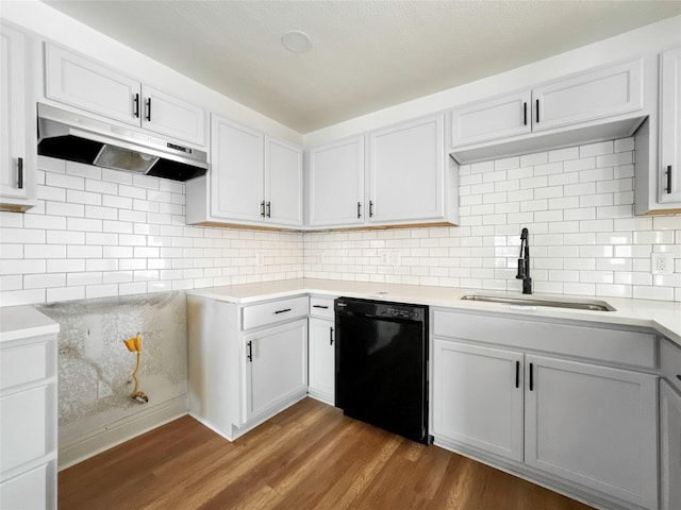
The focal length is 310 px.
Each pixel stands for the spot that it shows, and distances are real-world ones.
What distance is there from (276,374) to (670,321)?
216cm

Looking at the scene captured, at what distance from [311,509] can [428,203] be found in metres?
1.94

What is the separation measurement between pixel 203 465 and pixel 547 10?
3176mm

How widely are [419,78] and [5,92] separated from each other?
2.36 metres

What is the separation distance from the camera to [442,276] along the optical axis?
2.50 meters

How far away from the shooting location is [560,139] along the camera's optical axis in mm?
1901

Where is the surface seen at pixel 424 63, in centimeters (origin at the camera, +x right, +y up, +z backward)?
(58, 133, -212)

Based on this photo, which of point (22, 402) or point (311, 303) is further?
point (311, 303)

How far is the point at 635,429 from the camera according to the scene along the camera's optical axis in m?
1.38

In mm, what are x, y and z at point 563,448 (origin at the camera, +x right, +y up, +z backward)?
(1120, -976, -1540)

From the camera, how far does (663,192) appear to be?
1.53 metres

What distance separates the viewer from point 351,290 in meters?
2.28

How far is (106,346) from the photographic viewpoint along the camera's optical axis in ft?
6.34

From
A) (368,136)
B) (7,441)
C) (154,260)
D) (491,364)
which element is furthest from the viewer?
(368,136)

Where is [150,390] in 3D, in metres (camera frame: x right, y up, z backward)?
(-1.33, -0.95, -2.15)

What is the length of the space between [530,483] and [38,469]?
2286 millimetres

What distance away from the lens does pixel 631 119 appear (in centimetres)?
162

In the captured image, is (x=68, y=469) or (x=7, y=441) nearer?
(x=7, y=441)

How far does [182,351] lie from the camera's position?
7.67ft

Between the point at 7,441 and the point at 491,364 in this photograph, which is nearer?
the point at 7,441

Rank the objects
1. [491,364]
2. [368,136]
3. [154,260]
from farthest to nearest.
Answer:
[368,136] > [154,260] > [491,364]

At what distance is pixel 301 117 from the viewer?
2945 millimetres

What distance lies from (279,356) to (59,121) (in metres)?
1.84
